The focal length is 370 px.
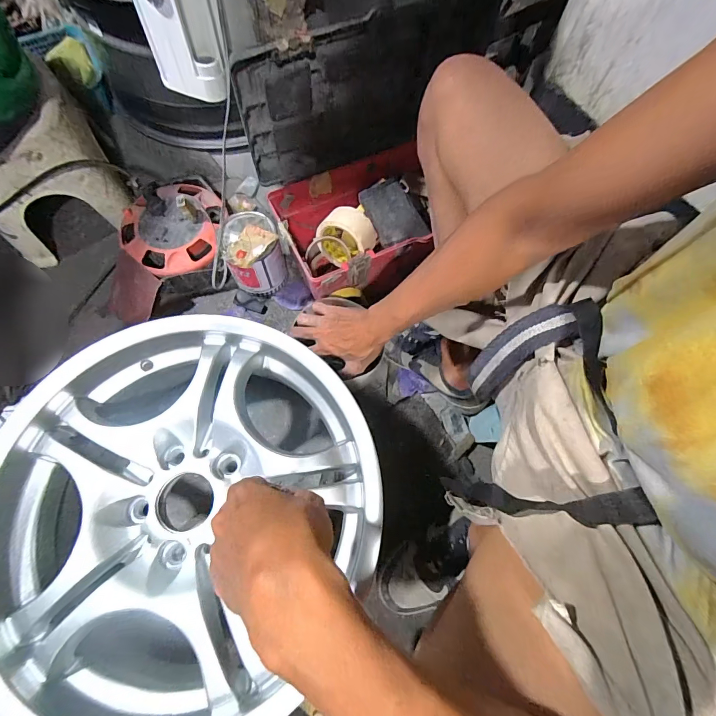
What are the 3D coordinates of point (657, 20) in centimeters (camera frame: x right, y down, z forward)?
(32.1, -36.2, 39.9)

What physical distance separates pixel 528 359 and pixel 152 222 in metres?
0.662

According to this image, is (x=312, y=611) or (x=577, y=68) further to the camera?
(x=577, y=68)

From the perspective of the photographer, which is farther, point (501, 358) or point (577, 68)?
point (577, 68)

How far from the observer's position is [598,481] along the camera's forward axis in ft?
0.992

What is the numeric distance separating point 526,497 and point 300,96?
594 mm

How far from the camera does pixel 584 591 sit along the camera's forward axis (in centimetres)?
28.1

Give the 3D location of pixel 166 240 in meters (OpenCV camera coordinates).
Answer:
(-0.342, -0.211, 0.663)

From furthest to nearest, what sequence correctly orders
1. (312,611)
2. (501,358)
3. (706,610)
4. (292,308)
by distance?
(292,308) → (501,358) → (706,610) → (312,611)

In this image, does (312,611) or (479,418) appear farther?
(479,418)

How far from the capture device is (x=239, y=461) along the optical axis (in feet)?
1.541

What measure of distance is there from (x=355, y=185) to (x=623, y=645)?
699mm

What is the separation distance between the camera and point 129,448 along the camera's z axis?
461 millimetres

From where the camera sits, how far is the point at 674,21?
38.8 cm

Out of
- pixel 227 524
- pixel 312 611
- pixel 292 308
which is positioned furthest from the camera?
pixel 292 308

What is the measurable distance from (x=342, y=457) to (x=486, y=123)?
41.5 centimetres

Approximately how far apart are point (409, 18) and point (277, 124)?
22.3 centimetres

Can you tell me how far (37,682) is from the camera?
1.232ft

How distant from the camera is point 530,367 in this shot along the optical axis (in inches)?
14.24

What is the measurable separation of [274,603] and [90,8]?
92.7cm

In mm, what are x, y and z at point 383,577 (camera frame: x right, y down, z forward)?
(38, 323, 545)

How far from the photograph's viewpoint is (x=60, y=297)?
0.731 meters

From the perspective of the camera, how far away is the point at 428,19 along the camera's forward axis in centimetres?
50.5
